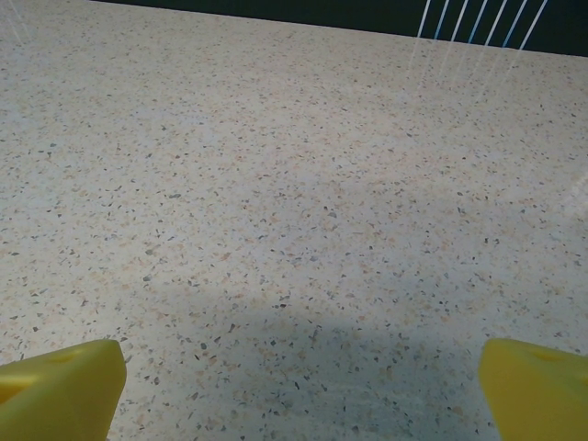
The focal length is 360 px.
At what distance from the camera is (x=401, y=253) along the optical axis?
20.9 centimetres

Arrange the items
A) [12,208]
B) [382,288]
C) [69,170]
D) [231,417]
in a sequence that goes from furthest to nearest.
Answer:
[69,170], [12,208], [382,288], [231,417]

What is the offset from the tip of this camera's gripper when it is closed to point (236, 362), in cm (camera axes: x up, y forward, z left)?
(-3.0, 7.3, 2.9)

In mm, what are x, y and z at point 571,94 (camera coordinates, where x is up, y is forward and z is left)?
(122, 333, -258)

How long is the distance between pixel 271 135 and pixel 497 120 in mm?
191

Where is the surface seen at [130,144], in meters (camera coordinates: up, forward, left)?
(0.058, 0.262, 0.120)

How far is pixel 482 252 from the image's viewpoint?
212 mm

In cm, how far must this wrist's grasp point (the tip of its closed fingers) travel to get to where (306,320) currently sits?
8.9

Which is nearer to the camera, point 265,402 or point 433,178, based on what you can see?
point 265,402

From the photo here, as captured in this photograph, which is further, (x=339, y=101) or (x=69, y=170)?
(x=339, y=101)

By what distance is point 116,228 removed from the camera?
8.38 inches

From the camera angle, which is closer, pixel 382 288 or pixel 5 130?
pixel 382 288

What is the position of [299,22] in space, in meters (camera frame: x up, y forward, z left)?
(0.230, 0.406, -0.005)

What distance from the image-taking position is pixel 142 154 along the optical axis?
0.255m

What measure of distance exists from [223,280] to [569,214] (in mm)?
226

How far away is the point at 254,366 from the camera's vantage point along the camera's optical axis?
6.52 inches

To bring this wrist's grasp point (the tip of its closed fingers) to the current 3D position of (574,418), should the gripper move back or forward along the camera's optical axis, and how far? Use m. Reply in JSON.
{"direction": "back", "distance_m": 0.030}

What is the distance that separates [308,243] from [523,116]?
0.771 feet

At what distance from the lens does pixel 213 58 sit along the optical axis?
0.348 meters

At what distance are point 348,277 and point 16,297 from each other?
0.567 feet

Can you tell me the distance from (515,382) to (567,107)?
0.337m

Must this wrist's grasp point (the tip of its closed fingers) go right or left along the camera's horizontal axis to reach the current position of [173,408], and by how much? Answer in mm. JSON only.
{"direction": "left", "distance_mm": 54}

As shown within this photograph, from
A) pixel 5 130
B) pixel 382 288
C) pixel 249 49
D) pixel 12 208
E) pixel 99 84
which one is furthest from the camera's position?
pixel 249 49

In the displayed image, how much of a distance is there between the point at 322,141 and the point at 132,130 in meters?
0.145

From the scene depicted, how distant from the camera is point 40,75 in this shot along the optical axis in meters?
0.316

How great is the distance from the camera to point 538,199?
0.795ft

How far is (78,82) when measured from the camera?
0.312m
